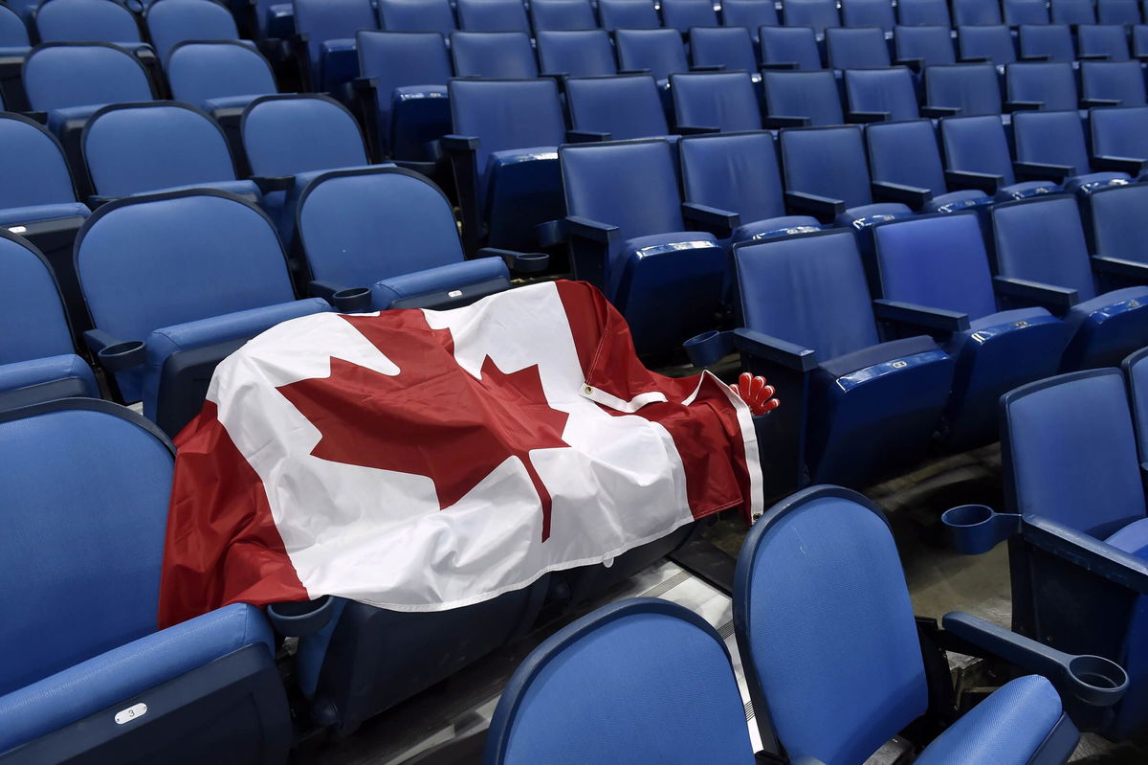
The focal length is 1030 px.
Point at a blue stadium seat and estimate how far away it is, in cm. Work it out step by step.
Location: (882, 641)
Endpoints: (737, 562), (1061, 762)
Size in pixels = √((1061 − 737)² + (762 − 562)²) = 381 px
Real size ≈ 65.4 cm
Depth = focal length × real size / size in pixels = 1030 × 65.4 / 381 = 176.8 cm
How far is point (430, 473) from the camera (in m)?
2.136
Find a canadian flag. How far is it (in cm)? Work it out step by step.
Location: (440, 456)
Endpoints: (173, 498), (747, 410)
Size in pixels = √((747 − 173)² + (498 − 410)²) = 581 px
Real size ≈ 121.2 cm
Depth = focal length × real size / size in pixels = 1030 × 121.2 / 581 = 214.9 cm
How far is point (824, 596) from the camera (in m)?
1.776
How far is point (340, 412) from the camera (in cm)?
211.2
